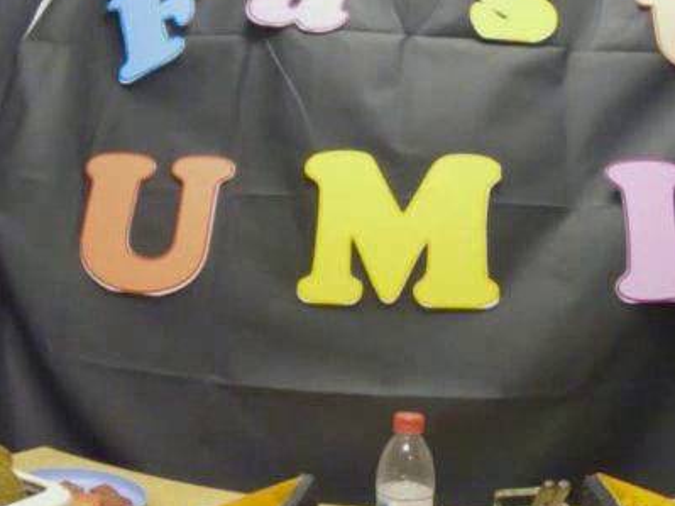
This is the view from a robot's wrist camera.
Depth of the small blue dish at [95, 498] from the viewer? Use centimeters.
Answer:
It's about 63.1 centimeters away.
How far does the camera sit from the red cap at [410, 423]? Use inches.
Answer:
It's about 20.9 inches away.
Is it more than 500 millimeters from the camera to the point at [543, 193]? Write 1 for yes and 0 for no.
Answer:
1
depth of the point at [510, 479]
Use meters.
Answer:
Somewhere near 0.840 meters.
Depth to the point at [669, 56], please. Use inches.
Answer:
I'd estimate 35.7 inches.
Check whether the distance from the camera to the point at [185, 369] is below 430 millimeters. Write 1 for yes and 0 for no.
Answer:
0
